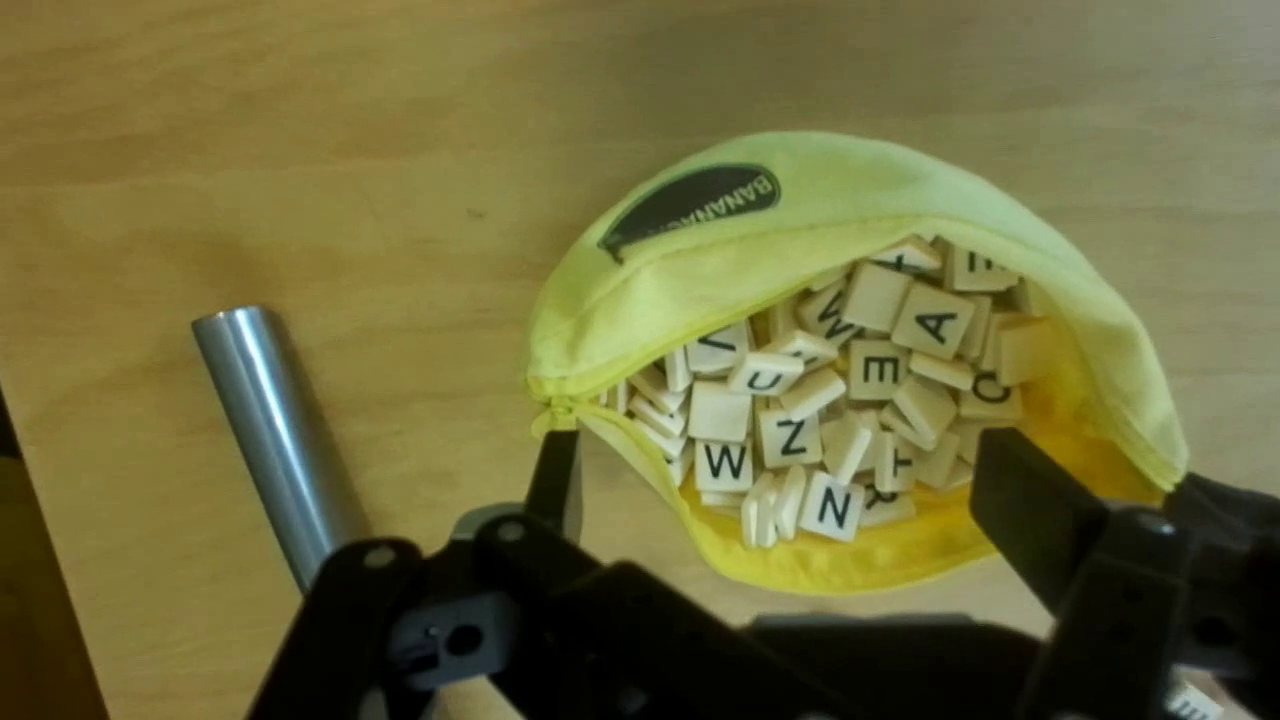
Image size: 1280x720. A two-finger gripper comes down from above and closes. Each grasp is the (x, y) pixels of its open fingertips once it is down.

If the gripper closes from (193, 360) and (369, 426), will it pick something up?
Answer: Yes

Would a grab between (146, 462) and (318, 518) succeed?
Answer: No

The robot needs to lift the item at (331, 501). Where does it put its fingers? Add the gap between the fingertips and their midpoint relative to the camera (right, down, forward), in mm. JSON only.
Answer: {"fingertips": [[203, 444], [383, 415]], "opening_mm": 64, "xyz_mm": [-119, 22, 248]}

